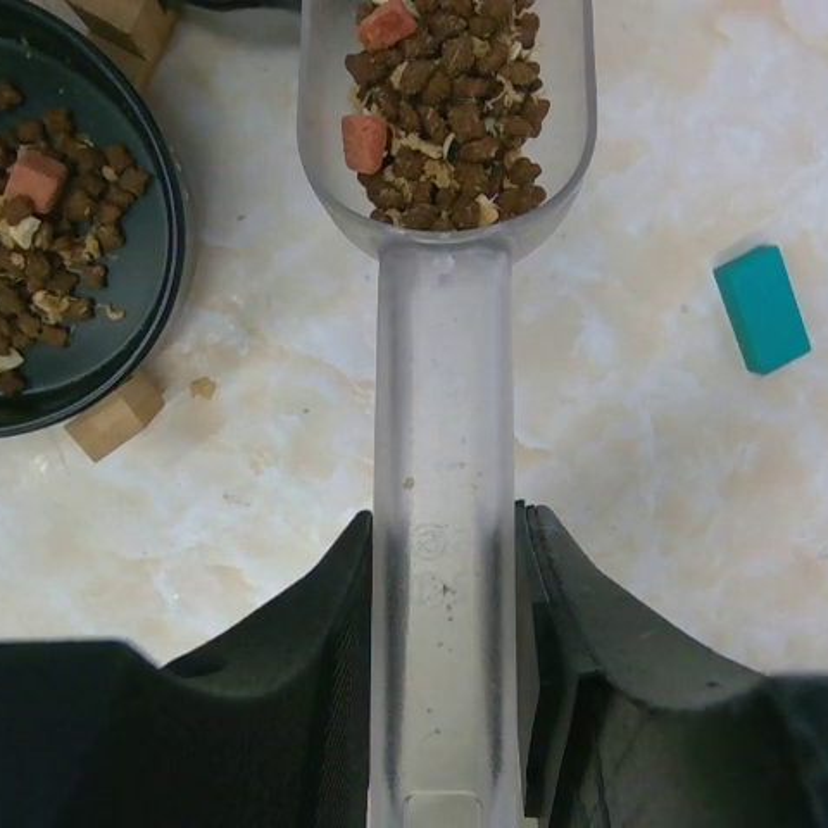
Prompt: I'd like to know the width of the teal block.
Options: 2.7 cm | 5.1 cm
Response: 2.7 cm

Prompt: Based on this photo, what's the distance between the translucent scoop located at (445, 706) and the teal block located at (756, 288)?
Options: 13.5 cm | 25.2 cm
Response: 25.2 cm

Prompt: What is the maximum extent of the teal block?
Options: 3.6 cm | 5.2 cm
Response: 5.2 cm

Prompt: How far does the camera sit from the translucent scoop?
Options: 11.7 cm | 8.1 cm
Response: 11.7 cm

